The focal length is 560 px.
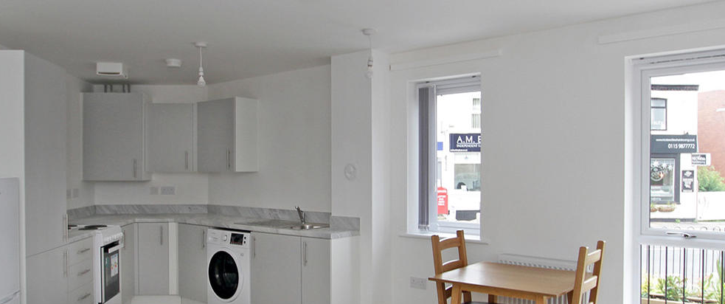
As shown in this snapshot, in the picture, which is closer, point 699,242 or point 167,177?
point 699,242

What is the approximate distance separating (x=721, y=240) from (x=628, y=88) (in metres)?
1.06

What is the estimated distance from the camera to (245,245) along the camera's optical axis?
4.89 m

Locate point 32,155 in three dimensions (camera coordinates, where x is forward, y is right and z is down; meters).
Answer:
(3.46, -2.10, 0.02)

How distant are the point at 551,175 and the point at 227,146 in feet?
10.2

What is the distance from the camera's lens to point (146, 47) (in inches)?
168

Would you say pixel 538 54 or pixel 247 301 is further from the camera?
pixel 247 301

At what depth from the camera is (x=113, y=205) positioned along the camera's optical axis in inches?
236

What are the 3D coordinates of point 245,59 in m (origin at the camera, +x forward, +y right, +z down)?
(4.81, -1.01, -0.79)

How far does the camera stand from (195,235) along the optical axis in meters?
5.38

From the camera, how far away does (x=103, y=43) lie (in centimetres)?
410

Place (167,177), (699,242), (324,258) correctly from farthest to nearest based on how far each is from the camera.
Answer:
(167,177)
(324,258)
(699,242)

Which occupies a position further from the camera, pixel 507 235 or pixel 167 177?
pixel 167 177

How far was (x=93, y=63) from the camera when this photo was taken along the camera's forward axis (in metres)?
4.89

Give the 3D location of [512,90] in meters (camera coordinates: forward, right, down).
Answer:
(4.04, 1.04, -0.43)

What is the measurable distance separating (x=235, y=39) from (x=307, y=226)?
171 cm

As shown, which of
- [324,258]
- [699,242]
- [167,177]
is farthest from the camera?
[167,177]

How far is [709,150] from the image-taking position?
3.57m

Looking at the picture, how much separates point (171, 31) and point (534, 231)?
2.82 meters

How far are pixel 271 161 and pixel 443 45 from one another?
2.18 metres

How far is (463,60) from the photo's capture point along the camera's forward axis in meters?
4.28

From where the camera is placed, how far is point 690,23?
3396mm

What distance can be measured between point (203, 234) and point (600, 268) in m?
3.48
